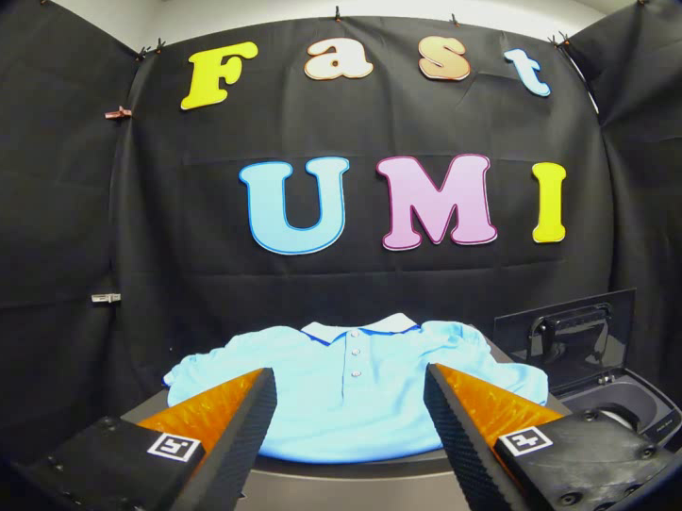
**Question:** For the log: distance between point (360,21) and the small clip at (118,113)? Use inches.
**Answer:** 38.7 inches.

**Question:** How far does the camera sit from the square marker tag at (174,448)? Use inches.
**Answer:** 2.4 inches.

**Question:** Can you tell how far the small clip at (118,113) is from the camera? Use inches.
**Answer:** 31.0 inches.

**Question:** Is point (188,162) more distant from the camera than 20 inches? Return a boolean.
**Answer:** True

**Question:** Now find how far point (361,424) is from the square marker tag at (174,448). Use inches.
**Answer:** 7.1 inches.

